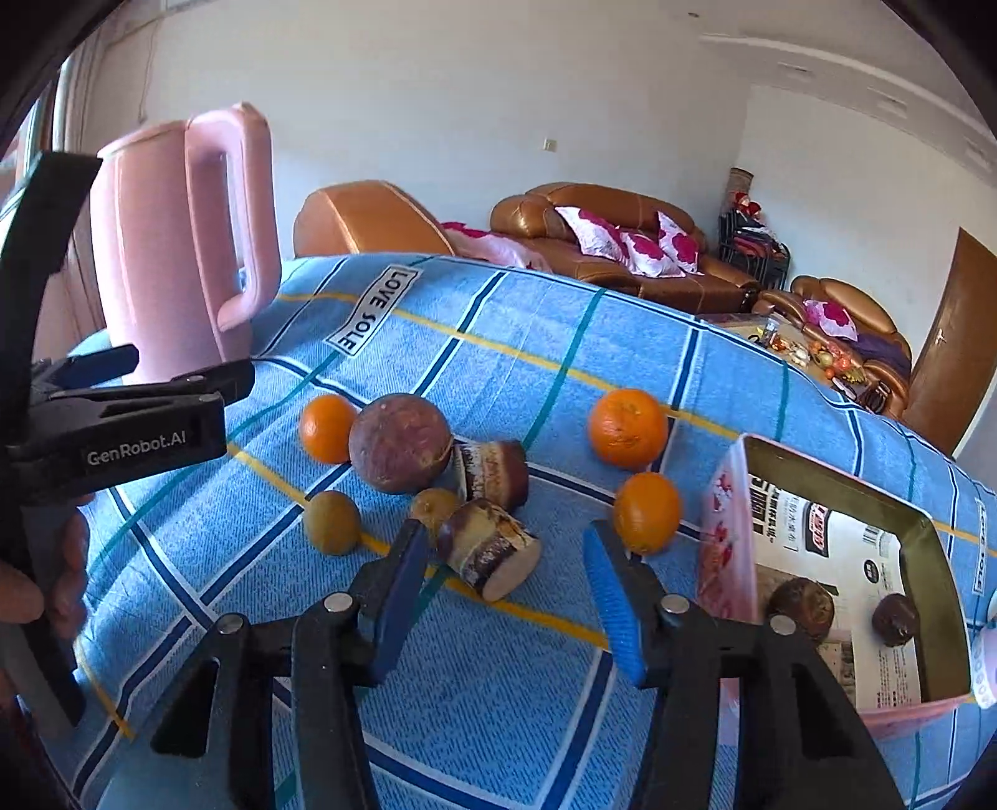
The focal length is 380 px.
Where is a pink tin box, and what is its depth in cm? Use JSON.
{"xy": [728, 592], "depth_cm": 12.1}
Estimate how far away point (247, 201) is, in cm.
17.0
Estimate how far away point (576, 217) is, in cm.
196.8
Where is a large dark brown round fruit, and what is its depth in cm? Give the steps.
Position in the image: (399, 437)
Edges: (348, 443), (452, 443)
Size in pixels = 452 − 348 = 104 px
True size ≈ 4.8 cm
Depth = focal length × true size ÷ size in pixels = 380 × 4.8 ÷ 104 = 17.5 cm
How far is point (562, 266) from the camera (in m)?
1.734
